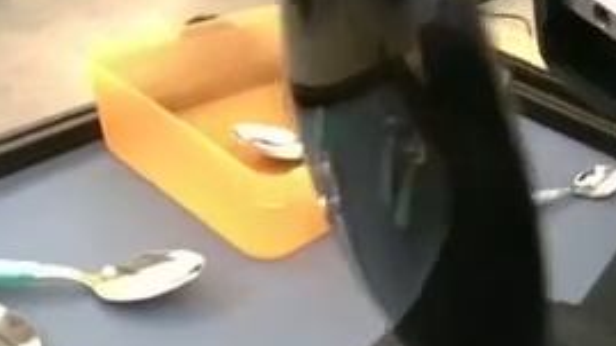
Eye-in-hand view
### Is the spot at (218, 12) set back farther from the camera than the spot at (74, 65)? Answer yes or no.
Yes

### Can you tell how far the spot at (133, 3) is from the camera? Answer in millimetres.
2867 mm from the camera.

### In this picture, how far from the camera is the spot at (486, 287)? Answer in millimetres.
The camera is 70 mm from the spot at (486, 287).

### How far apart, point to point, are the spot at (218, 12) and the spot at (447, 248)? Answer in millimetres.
roughly 2917 mm

